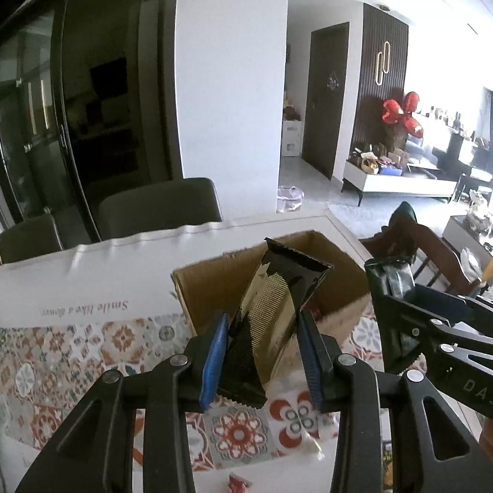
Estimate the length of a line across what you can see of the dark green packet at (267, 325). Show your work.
Actual span ~ 3.0 cm
Opposite edges: (236, 312), (290, 336)
Span in the image = sqrt((290 - 236)**2 + (336 - 312)**2) = 59 px
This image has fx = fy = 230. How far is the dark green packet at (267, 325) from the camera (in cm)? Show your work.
Depth = focal length * actual span / span in the image = 230 * 3.0 / 59 = 11.7 cm
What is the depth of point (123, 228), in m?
0.585
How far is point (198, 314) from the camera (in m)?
0.355
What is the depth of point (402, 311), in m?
0.123
